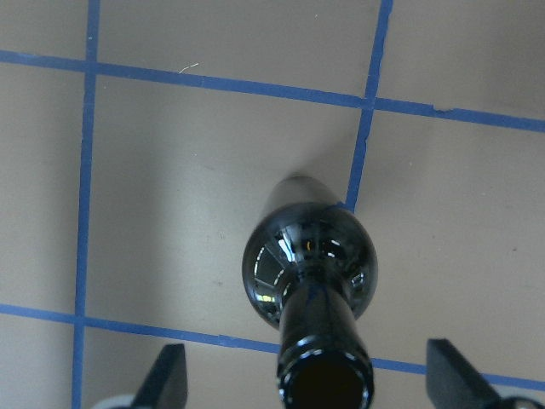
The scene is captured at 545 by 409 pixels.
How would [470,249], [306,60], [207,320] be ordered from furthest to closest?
[207,320], [470,249], [306,60]

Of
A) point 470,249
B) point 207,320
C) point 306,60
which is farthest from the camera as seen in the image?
point 207,320

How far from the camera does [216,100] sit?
1.112 feet

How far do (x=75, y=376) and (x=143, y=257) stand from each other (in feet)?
0.49

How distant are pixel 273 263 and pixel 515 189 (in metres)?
0.26

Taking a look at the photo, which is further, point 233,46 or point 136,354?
point 136,354

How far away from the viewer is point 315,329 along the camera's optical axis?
121 mm

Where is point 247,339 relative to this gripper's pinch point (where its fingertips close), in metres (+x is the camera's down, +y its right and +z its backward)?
(0.073, -0.040, -0.221)

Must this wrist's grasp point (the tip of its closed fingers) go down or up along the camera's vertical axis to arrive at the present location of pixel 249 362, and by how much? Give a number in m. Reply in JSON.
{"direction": "down", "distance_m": 0.098}

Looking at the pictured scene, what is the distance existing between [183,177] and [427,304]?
253 millimetres

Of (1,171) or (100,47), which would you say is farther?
(1,171)

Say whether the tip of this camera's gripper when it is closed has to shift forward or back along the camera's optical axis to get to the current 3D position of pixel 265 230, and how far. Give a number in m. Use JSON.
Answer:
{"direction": "forward", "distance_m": 0.041}

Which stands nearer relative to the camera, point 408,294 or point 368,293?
point 368,293

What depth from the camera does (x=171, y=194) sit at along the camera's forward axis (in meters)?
0.36

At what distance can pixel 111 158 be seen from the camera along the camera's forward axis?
35.3 centimetres

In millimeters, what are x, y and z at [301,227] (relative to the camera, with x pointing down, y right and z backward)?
(12, 12, -193)

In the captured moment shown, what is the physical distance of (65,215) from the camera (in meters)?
0.36

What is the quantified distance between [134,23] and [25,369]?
14.03 inches

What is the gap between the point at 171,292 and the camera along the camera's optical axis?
37.6cm

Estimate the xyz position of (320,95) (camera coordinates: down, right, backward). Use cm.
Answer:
(-9.0, 3.7, -33.4)

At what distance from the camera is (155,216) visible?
362mm

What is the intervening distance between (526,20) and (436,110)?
0.322 ft

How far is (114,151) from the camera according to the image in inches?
13.85

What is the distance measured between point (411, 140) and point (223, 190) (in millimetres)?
170

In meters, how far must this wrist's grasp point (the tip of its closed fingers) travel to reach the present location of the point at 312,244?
0.05

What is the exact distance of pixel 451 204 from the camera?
0.35m

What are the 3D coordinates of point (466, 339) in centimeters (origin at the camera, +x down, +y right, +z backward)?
(13.0, 17.8, -37.1)
